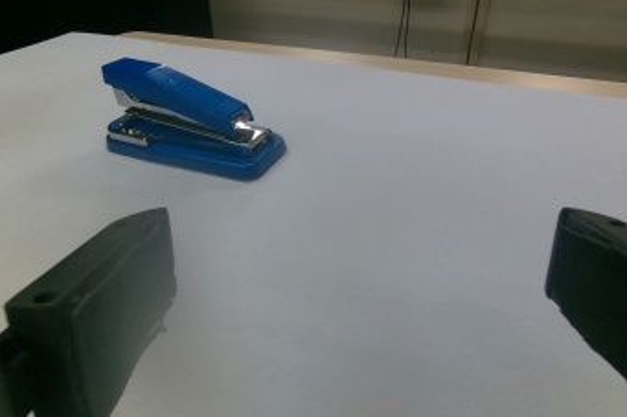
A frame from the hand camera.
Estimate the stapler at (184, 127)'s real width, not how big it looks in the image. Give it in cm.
5.8
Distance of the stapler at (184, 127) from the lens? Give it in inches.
10.7
